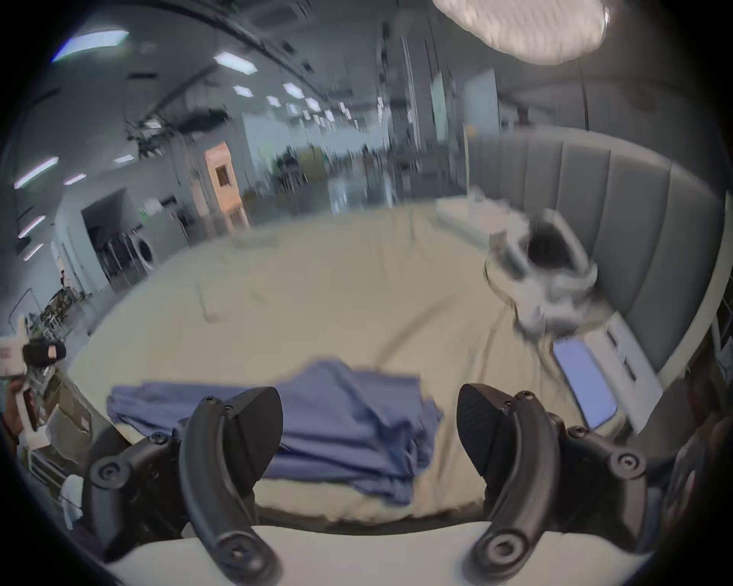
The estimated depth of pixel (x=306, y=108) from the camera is 505.2 cm.
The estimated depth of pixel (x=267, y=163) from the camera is 581.4 cm.
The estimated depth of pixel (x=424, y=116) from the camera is 427.9 cm.
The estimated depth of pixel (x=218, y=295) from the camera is 55.1 cm.
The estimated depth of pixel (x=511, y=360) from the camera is 28.7 cm.
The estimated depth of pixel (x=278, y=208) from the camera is 442.2 cm.
